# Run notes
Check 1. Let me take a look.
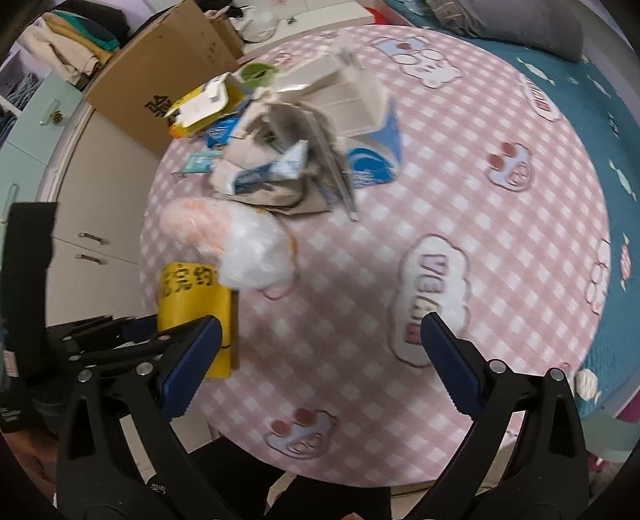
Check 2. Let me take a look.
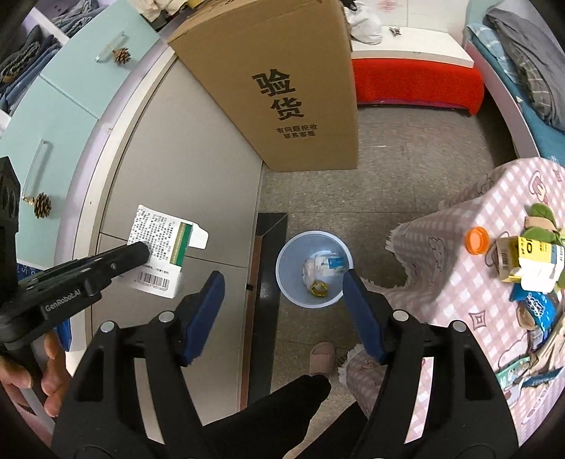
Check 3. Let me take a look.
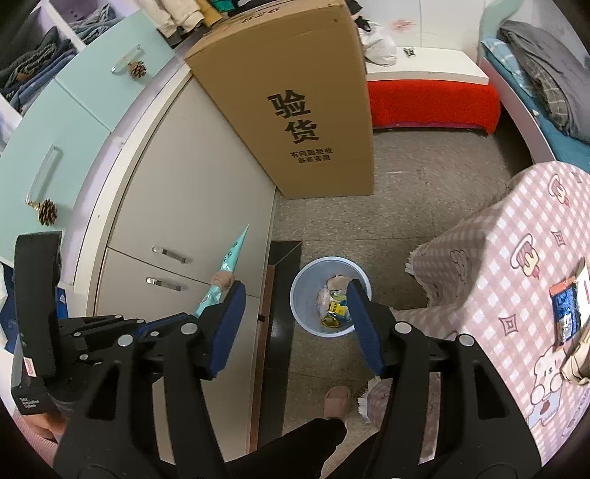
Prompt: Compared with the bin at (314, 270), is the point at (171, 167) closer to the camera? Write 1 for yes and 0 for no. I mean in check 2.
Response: 1

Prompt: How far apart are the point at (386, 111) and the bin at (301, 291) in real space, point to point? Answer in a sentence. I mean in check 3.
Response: The point at (386, 111) and the bin at (301, 291) are 88.0 centimeters apart.

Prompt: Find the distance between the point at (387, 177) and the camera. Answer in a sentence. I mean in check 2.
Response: As far as I can tell, the point at (387, 177) is 90.9 centimeters from the camera.

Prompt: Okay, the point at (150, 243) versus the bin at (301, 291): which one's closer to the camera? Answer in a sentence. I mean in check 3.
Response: Of the point at (150, 243) and the bin at (301, 291), nearest the camera position is the point at (150, 243).

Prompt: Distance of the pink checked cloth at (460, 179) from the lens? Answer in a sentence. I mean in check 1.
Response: Seen from the camera, the pink checked cloth at (460, 179) lies at a depth of 17.7 centimeters.

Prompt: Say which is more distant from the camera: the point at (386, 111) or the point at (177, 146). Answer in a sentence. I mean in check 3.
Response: Of the point at (386, 111) and the point at (177, 146), the one farther from the camera is the point at (386, 111).

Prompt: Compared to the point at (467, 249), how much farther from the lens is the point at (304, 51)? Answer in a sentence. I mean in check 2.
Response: The camera's distance to the point at (304, 51) is greater than its distance to the point at (467, 249) by 25.6 centimeters.

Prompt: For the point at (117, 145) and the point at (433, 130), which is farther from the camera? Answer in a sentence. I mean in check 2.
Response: Seen from the camera, of the point at (117, 145) and the point at (433, 130) the further one is the point at (433, 130).

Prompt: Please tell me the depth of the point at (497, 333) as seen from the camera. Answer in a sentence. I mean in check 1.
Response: The point at (497, 333) is at a depth of 14.1 centimeters.

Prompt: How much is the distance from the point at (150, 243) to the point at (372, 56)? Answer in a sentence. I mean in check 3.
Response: The estimated distance from the point at (372, 56) to the point at (150, 243) is 108.9 centimeters.

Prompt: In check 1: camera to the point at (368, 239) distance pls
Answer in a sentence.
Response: Measured from the camera, the point at (368, 239) is 18.5 centimeters away.

